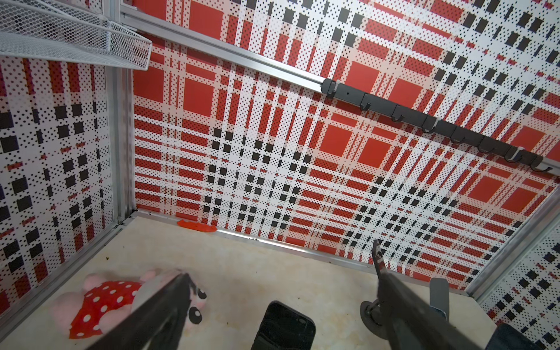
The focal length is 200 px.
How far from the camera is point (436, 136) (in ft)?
1.711

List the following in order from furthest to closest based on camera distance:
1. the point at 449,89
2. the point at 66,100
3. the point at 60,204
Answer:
the point at 449,89 > the point at 60,204 > the point at 66,100

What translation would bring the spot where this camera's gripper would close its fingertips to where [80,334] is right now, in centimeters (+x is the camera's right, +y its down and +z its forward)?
(-29.8, 17.1, 19.4)

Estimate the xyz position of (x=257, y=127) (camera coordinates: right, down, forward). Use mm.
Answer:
(-70, -112, 515)

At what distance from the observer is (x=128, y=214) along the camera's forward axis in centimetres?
57.7

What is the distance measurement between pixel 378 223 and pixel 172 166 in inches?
25.95

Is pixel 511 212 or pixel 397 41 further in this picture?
pixel 511 212

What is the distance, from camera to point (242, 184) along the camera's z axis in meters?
0.588

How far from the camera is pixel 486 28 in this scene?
423 millimetres

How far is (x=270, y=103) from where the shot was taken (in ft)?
1.609

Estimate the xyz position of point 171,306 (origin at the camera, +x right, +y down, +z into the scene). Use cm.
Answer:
(-4.5, 5.0, 7.8)

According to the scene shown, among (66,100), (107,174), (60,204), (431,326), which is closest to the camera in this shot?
(431,326)

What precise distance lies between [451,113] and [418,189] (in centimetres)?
21.0

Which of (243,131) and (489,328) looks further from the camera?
(489,328)

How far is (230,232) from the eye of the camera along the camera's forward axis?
63.2 centimetres

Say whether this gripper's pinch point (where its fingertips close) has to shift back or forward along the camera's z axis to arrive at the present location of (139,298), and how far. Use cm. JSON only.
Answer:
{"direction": "forward", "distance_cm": 22.4}

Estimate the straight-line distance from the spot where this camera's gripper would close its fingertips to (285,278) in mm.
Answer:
479

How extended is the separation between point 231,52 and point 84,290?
0.485 m

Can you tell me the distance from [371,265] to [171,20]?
86.9 centimetres

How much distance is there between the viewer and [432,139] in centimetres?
52.5

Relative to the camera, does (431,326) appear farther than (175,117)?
No

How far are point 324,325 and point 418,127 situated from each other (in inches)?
20.11

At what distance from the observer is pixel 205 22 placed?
418 mm

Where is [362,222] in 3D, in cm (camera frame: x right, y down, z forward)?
(26.1, 15.4, 65.2)

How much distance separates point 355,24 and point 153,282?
2.012 feet

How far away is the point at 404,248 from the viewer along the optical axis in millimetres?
691

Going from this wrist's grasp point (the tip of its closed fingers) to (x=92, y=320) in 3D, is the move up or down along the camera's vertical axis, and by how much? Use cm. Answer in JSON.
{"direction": "down", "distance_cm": 15.4}
